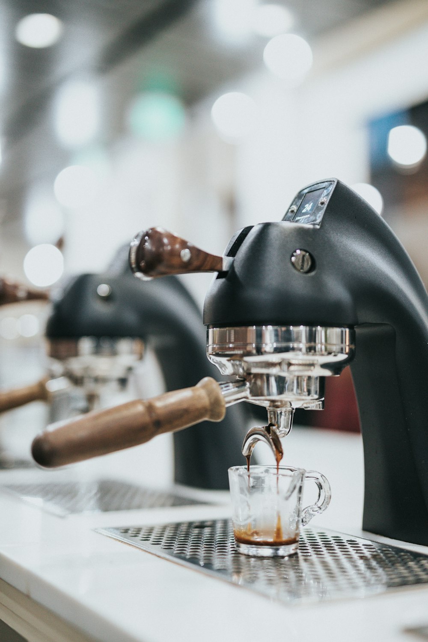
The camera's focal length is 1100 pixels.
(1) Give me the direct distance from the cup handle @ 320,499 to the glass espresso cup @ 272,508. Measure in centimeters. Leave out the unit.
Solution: 5.0
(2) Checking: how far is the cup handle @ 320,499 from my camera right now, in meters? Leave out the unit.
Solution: 0.824
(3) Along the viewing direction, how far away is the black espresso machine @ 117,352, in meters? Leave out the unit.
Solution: 1.160
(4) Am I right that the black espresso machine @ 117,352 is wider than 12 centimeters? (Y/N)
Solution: Y
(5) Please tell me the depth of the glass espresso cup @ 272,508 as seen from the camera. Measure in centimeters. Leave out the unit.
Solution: 79.1
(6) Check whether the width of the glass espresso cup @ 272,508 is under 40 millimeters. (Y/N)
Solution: N
